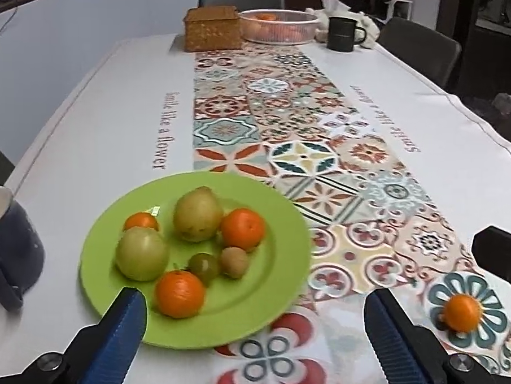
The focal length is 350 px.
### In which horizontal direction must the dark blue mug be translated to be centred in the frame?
right

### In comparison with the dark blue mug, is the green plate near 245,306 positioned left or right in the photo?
right

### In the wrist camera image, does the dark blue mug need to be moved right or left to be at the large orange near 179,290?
right

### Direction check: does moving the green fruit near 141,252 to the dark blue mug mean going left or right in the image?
left

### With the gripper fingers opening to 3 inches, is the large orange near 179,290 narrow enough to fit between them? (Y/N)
Y.

